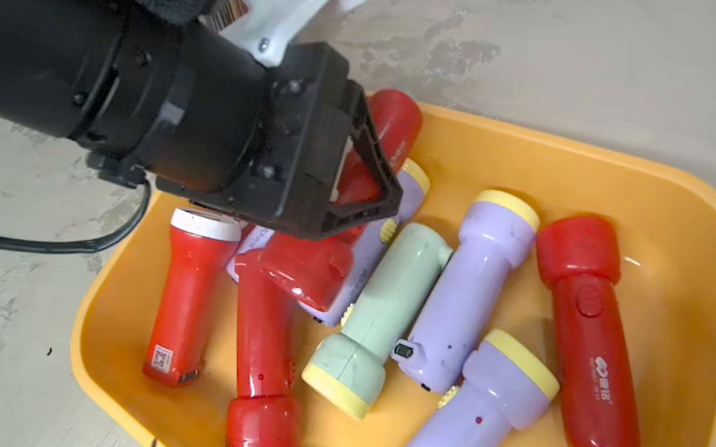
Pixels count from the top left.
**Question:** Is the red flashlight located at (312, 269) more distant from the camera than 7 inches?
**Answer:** Yes.

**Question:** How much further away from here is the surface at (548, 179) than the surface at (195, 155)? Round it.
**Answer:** 5 inches.

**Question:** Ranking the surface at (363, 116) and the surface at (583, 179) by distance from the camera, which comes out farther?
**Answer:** The surface at (583, 179).

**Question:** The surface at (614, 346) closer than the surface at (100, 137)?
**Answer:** No.

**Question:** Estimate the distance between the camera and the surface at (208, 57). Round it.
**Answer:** 7 inches.

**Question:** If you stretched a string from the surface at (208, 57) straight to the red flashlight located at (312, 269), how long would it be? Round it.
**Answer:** 5 inches.

